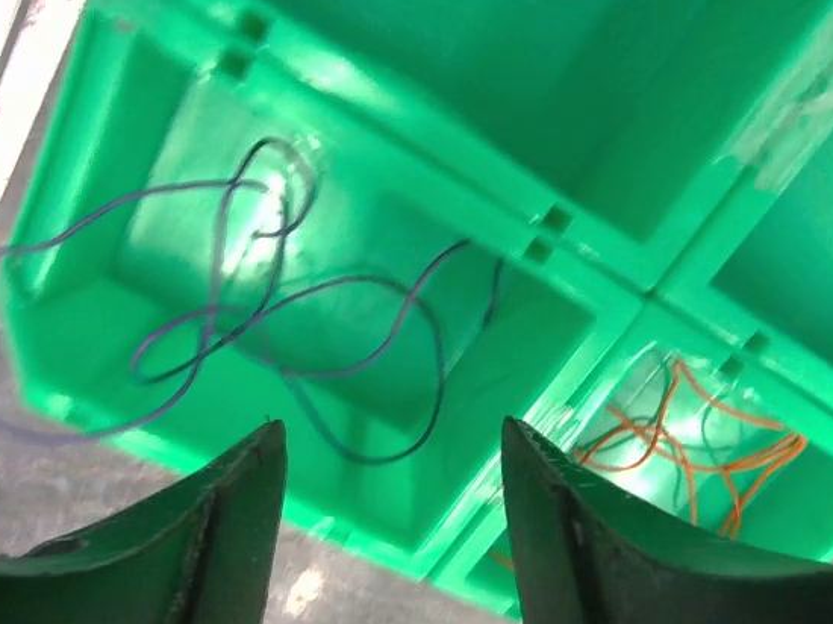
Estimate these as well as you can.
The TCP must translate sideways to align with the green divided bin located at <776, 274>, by 15.6 centimetres to the right.
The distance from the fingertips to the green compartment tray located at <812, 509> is 21.8 centimetres.
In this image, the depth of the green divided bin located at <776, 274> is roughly 24.0 centimetres.
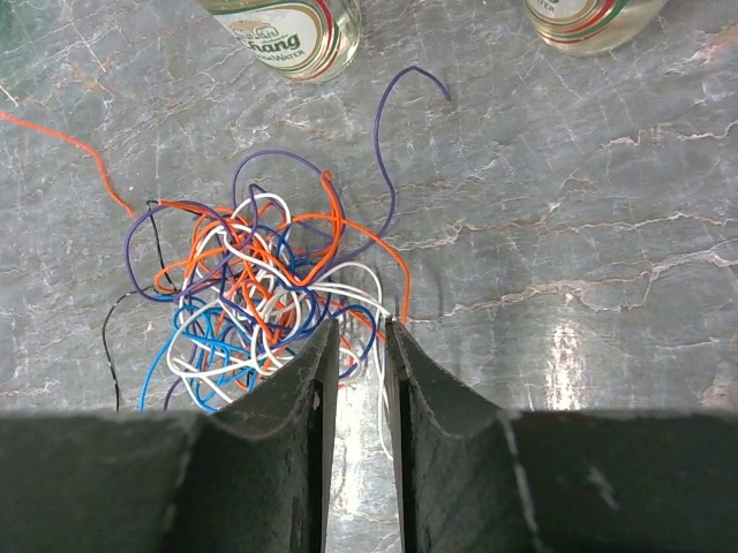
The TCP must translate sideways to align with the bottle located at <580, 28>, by 9.5 centimetres to the right.
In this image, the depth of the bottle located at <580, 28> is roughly 19.1 centimetres.
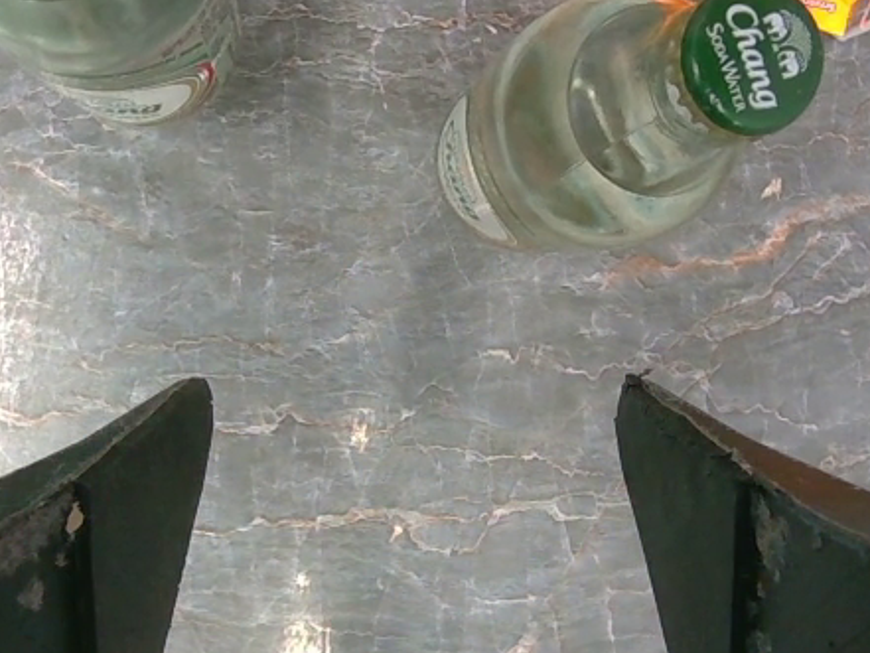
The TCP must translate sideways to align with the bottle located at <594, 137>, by 4.0 centimetres to the right.
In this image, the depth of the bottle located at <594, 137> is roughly 16.5 centimetres.
